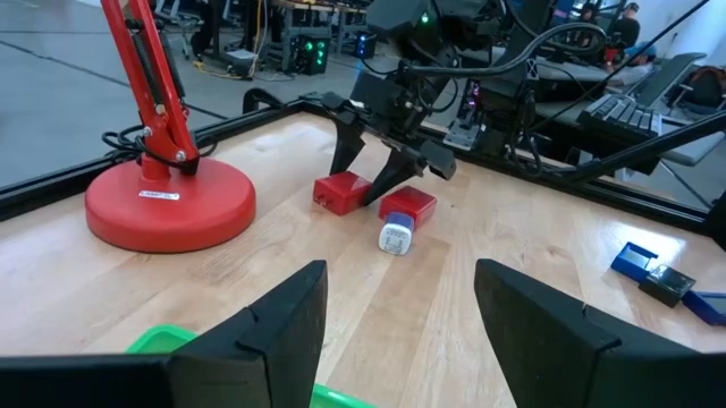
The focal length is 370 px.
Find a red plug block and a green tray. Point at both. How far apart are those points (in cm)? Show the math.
Red plug block: at (342, 188), depth ≈ 40.6 cm
Green tray: at (165, 338), depth ≈ 17.4 cm
Offset in the image plane ≈ 10.9 cm
Depth offset = 40.6 - 17.4 = 23.2 cm
Total distance = √(offset in the image plane² + depth offset²) = √(10.9² + 23.2²) = 25.6 cm
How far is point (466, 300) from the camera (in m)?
0.325
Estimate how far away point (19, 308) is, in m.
0.231
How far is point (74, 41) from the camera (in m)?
3.946
